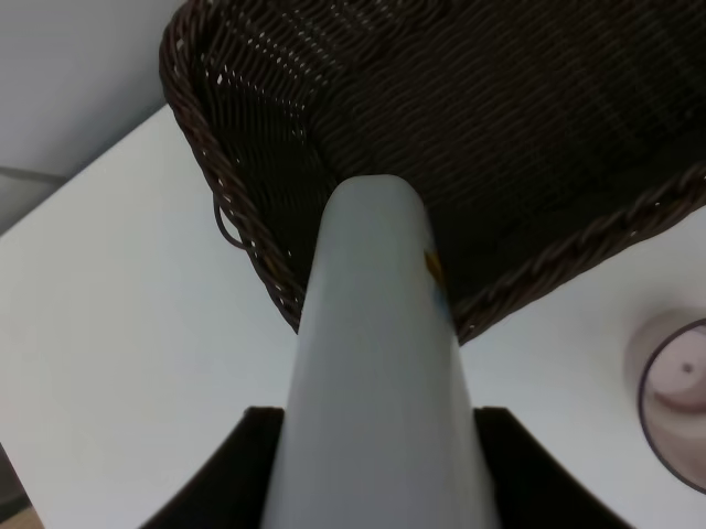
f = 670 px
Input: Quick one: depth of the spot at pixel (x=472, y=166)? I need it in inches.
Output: Depth: 14.5in.
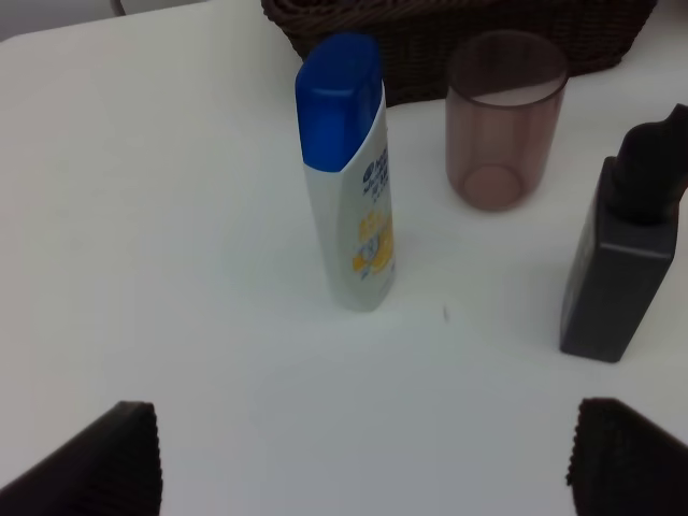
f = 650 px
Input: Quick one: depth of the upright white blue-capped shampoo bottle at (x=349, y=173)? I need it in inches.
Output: Depth: 12.6in.
